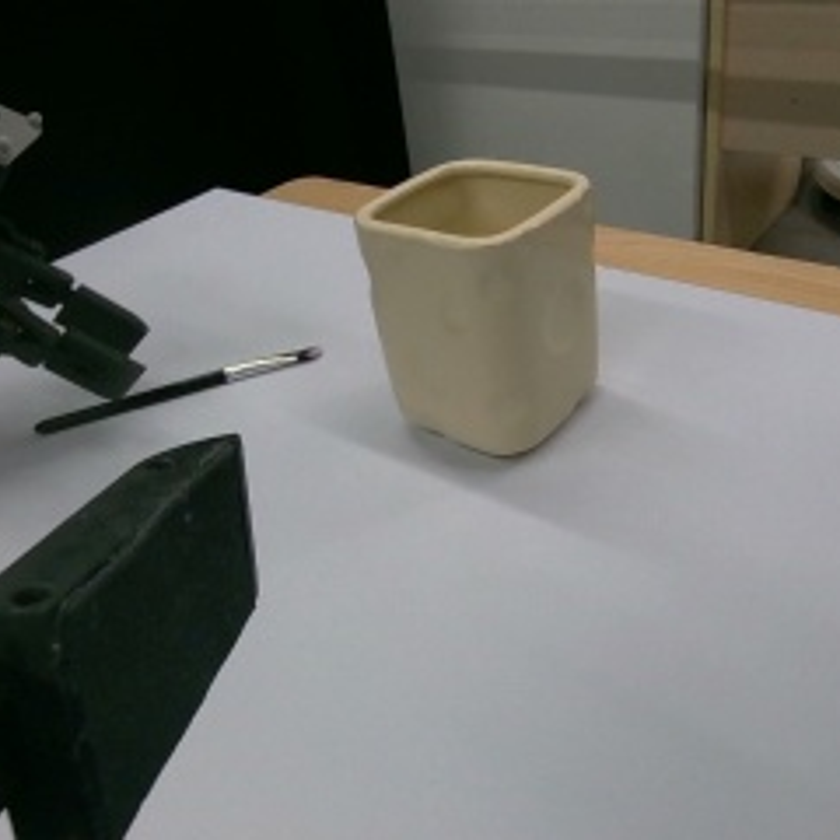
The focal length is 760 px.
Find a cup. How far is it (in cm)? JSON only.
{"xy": [439, 257], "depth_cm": 28.5}
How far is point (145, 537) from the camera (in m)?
0.070
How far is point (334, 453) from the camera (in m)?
0.362
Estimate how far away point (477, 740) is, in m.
0.237
